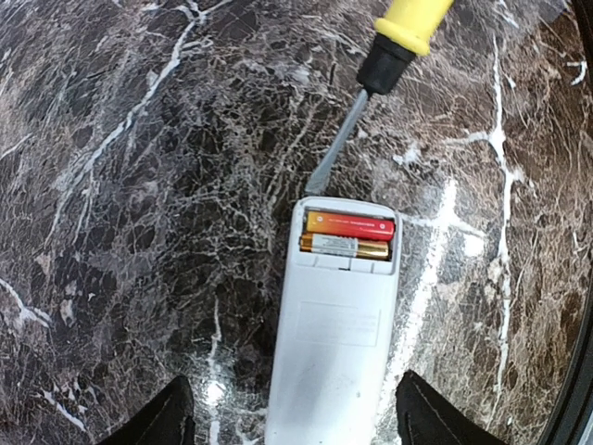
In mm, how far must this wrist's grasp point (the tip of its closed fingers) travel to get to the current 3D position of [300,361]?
45

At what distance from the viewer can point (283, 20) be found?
184 millimetres

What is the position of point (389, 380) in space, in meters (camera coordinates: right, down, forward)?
(0.054, 0.084, 0.150)

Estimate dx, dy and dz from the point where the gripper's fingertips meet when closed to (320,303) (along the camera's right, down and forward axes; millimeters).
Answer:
(12, -18, 48)

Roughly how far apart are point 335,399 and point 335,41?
0.676 ft

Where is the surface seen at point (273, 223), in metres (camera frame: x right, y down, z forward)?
(-0.008, 0.000, 0.163)

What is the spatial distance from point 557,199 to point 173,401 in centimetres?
24.5

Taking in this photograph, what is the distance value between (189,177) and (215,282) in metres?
0.058

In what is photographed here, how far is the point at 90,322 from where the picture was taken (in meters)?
0.155

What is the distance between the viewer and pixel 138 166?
0.554ft

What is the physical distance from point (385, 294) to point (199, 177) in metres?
0.113

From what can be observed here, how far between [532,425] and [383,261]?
0.563 ft

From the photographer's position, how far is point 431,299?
15.7cm

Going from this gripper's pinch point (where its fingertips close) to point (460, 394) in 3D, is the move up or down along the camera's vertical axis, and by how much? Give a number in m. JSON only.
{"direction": "down", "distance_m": 0.045}

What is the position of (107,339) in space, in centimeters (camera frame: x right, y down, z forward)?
(-10.4, 6.7, 15.4)

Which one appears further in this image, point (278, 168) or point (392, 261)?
point (278, 168)

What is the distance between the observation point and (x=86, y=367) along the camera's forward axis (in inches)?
5.94

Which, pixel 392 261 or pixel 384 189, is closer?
pixel 392 261

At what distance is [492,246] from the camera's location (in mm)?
161

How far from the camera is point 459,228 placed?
0.162 meters

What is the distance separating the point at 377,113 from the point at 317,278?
102 mm

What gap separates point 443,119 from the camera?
0.173 metres

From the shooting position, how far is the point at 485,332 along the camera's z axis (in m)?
0.153

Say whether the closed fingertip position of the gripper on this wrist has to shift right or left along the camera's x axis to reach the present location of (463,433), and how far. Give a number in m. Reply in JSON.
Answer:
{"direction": "right", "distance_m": 0.038}
